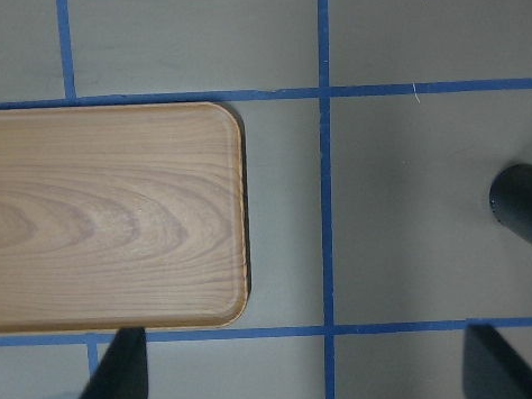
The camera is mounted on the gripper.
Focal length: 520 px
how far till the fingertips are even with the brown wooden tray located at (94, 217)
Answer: 13.6 inches in the pointing direction.
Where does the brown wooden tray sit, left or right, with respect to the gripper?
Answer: The answer is left.
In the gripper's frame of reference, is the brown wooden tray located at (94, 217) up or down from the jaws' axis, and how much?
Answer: Shift 1.8 inches down.
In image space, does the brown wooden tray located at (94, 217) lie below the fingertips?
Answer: No.
